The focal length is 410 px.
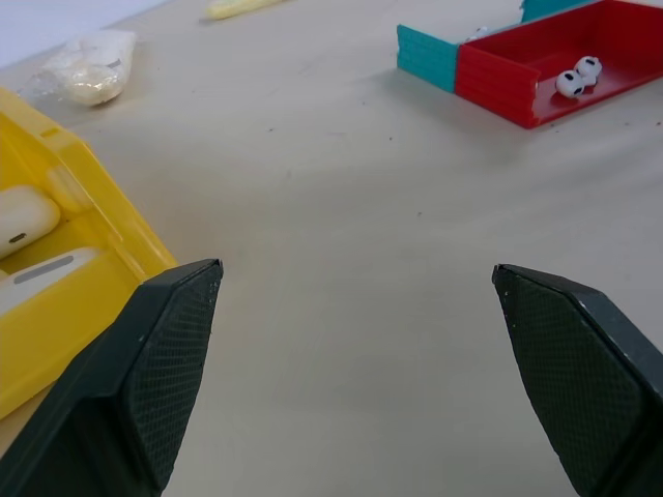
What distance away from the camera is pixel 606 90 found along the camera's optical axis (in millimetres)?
285

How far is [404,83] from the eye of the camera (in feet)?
1.180

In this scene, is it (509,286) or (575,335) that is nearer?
(575,335)

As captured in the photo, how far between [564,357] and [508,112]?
0.818ft

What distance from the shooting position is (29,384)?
0.150 metres

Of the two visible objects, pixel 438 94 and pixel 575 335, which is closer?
pixel 575 335

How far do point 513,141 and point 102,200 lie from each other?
0.240m

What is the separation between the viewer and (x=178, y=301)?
0.242 ft

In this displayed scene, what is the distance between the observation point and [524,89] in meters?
0.259

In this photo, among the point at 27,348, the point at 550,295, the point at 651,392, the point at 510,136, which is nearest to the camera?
the point at 651,392

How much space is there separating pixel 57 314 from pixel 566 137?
0.957 ft

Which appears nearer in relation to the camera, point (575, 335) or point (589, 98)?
point (575, 335)

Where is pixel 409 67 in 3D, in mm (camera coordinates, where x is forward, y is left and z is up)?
(366, -72, 166)

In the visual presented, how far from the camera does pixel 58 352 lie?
15.4 cm

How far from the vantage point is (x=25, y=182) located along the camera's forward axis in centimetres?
25.5

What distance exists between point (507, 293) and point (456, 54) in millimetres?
263

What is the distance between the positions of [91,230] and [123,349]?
200mm

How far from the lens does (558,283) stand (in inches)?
3.19

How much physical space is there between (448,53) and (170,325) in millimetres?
315

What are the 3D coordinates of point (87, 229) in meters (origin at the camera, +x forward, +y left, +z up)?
(0.235, 0.140, 0.013)

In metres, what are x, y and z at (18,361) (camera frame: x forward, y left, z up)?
(0.147, 0.112, -0.040)

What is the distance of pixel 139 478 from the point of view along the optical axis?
0.209 ft

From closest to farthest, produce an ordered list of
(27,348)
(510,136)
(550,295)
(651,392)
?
(651,392) → (550,295) → (27,348) → (510,136)
